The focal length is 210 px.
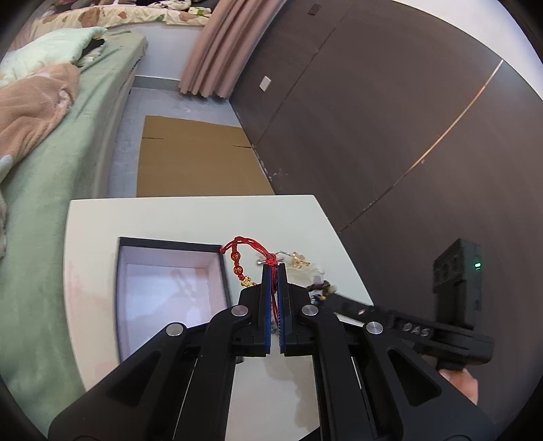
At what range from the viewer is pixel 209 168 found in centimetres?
100.6

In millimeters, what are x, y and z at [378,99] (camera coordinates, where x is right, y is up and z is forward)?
(403, 447, 626)

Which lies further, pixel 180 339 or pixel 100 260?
pixel 100 260

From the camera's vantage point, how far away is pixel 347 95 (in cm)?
73.0

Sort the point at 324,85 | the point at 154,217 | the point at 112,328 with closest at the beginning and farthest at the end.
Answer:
the point at 112,328 < the point at 154,217 < the point at 324,85

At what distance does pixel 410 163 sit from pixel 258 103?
3.377ft

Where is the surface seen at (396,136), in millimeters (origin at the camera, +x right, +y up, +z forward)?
(435, 284, 595)

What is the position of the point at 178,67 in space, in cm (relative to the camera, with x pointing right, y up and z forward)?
(-70.9, 113.8, 115.8)

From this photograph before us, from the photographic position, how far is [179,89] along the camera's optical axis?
130.4 centimetres

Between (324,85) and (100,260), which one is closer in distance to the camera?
(100,260)

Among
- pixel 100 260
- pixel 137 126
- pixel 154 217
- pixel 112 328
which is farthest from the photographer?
pixel 137 126

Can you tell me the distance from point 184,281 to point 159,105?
139.8cm

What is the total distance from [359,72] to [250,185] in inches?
30.31

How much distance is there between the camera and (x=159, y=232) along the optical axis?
0.235 meters

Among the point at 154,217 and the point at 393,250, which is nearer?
the point at 154,217

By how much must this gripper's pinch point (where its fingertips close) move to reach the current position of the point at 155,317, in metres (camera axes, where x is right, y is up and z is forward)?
(-0.121, -0.069, 0.045)

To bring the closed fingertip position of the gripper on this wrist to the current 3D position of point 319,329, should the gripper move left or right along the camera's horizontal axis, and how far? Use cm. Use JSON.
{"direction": "right", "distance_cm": 1.7}

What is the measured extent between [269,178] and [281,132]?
0.878ft

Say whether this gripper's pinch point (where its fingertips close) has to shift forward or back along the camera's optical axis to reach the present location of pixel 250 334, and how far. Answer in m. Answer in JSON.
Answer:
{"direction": "back", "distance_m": 0.060}

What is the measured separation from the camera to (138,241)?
16.6 cm

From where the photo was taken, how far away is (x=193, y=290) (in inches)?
8.54

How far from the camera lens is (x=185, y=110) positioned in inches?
47.98

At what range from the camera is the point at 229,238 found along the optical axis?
285mm

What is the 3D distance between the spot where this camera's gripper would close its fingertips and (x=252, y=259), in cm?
15.7

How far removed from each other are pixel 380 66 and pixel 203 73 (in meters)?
1.166

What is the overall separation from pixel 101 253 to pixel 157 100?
1426 mm

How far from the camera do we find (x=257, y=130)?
124.2cm
